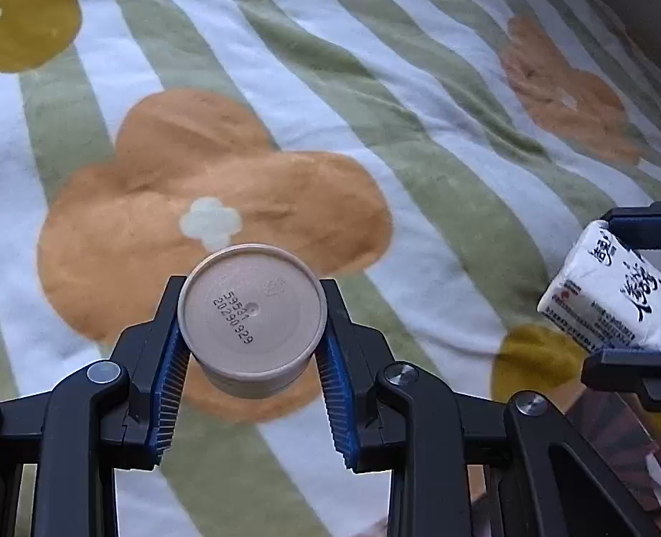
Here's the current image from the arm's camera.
Operator: Locate the flower-patterned striped blanket and estimate the distance from the camera (cm). If it isn't there, say skip.
Robot: [181, 114], 37.3cm
Operator: Does pixel [510, 352] lie beyond 50cm of the camera?
Robot: No
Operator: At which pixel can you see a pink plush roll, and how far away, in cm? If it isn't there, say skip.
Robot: skip
